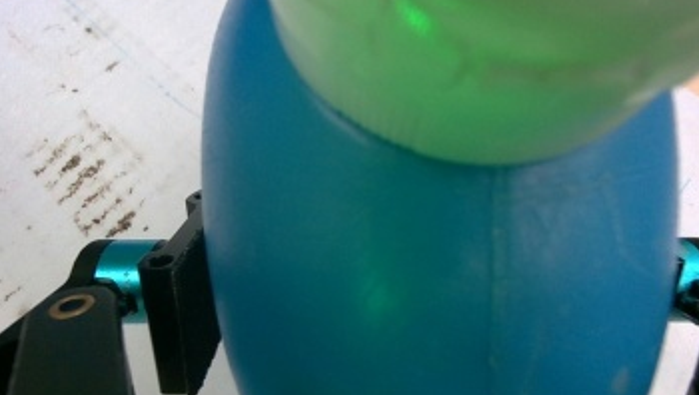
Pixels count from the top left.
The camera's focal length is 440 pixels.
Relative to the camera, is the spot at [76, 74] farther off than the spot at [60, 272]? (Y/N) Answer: Y
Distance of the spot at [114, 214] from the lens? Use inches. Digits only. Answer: 8.2
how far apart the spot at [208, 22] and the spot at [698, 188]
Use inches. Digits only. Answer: 11.0
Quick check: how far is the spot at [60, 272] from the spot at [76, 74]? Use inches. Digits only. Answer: 4.4
